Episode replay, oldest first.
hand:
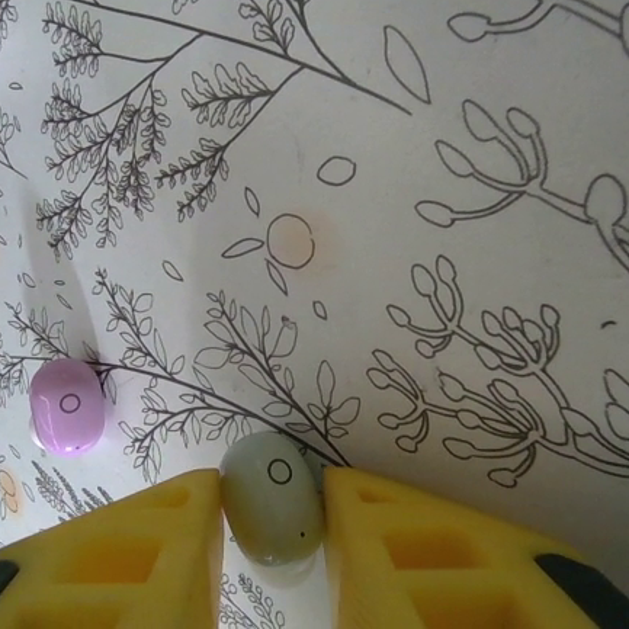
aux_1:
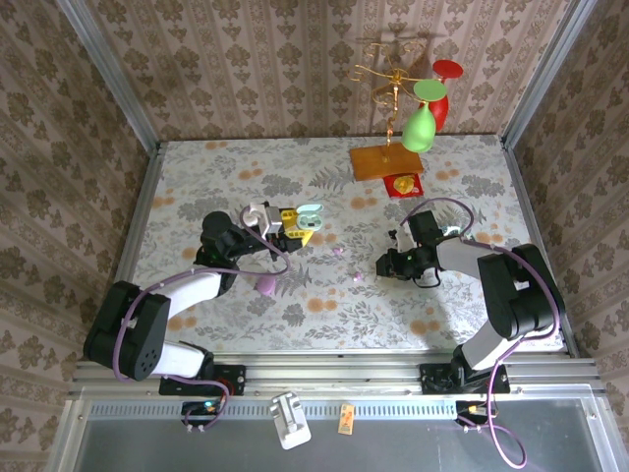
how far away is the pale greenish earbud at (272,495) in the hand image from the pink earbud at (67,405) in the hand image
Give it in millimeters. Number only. 52
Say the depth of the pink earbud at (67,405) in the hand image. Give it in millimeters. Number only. 118
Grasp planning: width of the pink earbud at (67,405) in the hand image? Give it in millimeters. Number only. 15
